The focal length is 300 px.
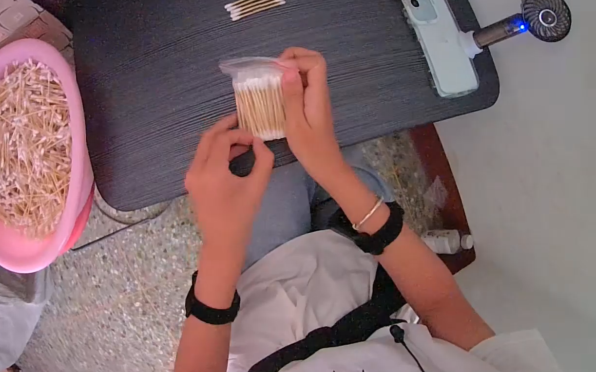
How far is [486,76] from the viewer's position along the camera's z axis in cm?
34.5

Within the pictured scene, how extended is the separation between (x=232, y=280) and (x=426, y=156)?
0.695 metres

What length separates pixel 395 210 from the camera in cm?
32.4

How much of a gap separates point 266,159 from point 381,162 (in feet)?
2.039

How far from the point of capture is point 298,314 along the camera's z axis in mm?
354

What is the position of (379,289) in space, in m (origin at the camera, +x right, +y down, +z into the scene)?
(0.114, 0.141, 0.384)

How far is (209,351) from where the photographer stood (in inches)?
11.51

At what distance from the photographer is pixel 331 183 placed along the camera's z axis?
306 millimetres

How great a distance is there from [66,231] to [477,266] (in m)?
0.882

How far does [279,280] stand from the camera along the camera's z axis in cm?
38.3

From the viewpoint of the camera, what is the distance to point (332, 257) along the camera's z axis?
0.434 meters

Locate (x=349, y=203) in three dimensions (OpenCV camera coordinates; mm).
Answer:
(54, 19, 313)

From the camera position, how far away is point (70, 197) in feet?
0.891

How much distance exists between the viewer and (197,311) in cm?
29.0

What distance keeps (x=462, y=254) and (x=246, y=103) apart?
728 mm

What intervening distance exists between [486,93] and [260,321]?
0.441m

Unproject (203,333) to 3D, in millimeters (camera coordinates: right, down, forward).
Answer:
(-103, 165, 292)
